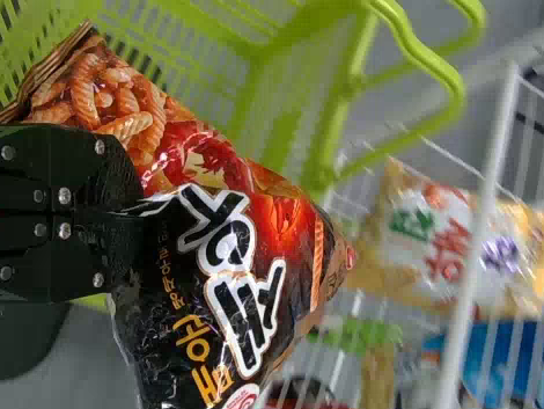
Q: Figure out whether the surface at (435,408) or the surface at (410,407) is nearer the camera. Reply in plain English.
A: The surface at (435,408) is closest.
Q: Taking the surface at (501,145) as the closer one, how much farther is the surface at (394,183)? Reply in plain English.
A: Depth difference is 26.9 centimetres.
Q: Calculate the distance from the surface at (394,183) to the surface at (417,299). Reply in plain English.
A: Estimated: 15.7 centimetres.
